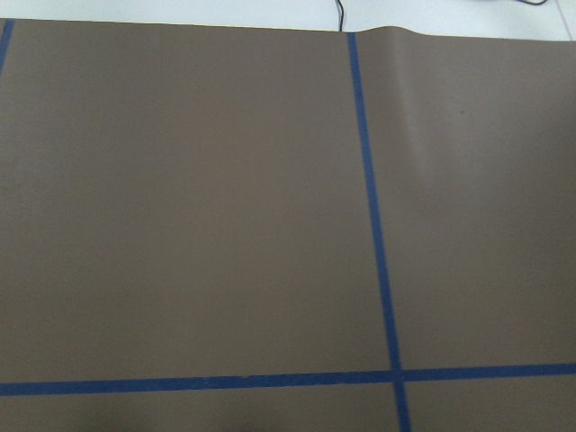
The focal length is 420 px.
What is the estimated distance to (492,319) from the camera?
39.0cm

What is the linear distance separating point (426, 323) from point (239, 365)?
173 millimetres

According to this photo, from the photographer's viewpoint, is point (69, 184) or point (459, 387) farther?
point (69, 184)

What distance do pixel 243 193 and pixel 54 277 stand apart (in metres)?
0.19

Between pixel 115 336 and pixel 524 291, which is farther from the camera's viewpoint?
pixel 524 291

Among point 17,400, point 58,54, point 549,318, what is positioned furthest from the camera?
point 58,54

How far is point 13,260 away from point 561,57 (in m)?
0.65

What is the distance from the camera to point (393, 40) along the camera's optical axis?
50.7 centimetres

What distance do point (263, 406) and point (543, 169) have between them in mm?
380

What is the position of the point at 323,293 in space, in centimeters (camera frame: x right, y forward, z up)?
(3.3, 38.9, -7.0)

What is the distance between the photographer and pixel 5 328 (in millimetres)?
361

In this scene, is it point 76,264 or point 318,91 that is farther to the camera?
point 318,91

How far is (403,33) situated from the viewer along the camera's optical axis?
1.681ft

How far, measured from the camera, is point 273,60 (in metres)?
0.49

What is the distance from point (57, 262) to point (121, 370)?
0.12m

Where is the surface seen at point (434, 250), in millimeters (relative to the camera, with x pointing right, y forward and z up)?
(143, 412, -32)

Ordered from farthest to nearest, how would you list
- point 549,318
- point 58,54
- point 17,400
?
1. point 58,54
2. point 549,318
3. point 17,400

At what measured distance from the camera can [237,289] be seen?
0.39m

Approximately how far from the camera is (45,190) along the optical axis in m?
0.41

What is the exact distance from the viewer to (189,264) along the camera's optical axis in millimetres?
392

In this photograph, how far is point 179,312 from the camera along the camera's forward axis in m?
0.38

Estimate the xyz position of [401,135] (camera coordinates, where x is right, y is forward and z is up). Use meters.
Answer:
(0.124, 0.459, 0.091)

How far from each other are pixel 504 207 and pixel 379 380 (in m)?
0.22
